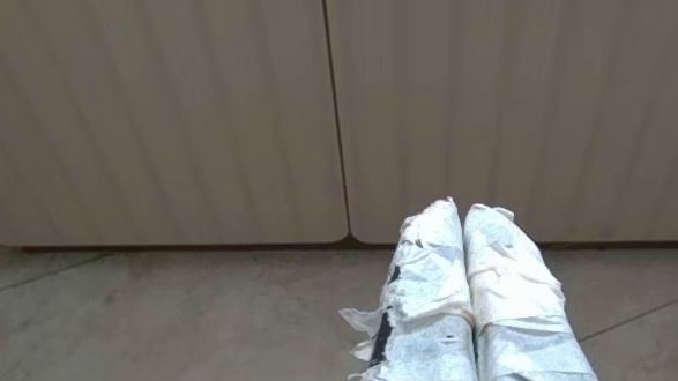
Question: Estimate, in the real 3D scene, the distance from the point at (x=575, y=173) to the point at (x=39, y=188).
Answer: 56.5 centimetres

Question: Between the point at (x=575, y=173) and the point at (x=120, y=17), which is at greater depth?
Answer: the point at (x=575, y=173)

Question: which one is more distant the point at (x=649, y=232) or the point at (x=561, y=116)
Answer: the point at (x=649, y=232)

